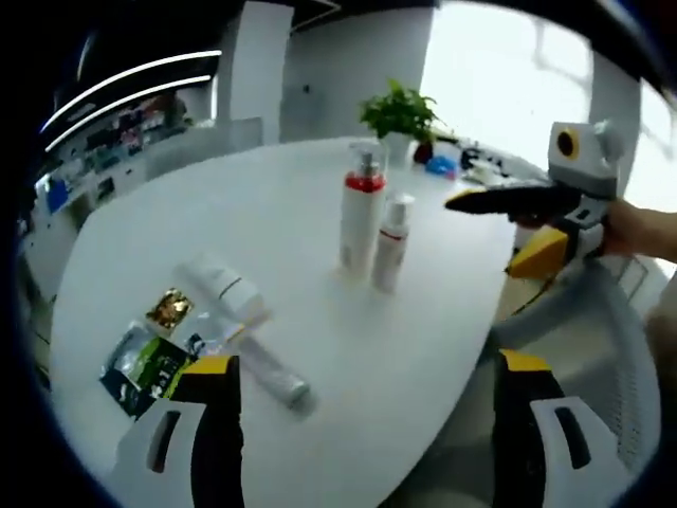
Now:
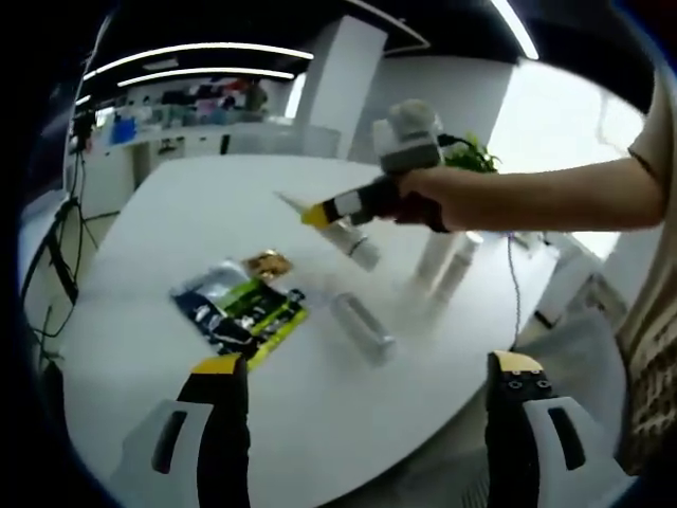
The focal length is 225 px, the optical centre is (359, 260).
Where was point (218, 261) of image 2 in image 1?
[128, 323]
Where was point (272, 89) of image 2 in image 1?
[191, 96]
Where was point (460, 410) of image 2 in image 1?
[430, 446]
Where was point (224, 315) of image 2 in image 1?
[139, 389]
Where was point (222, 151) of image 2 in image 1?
[148, 178]
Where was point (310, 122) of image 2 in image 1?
[231, 117]
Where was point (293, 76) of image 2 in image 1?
[210, 77]
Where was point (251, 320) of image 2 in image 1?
[159, 389]
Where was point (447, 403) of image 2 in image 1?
[410, 444]
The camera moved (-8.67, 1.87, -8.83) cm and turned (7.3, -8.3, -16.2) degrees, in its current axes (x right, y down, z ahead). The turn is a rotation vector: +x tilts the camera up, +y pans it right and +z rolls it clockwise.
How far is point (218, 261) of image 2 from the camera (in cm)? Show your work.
Same point in image 1: (128, 323)
Lens distortion: too large to triangulate
Depth ~ 29.1 cm
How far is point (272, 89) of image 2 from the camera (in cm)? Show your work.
Same point in image 1: (191, 96)
Lens distortion: too large to triangulate
Depth ~ 338.9 cm
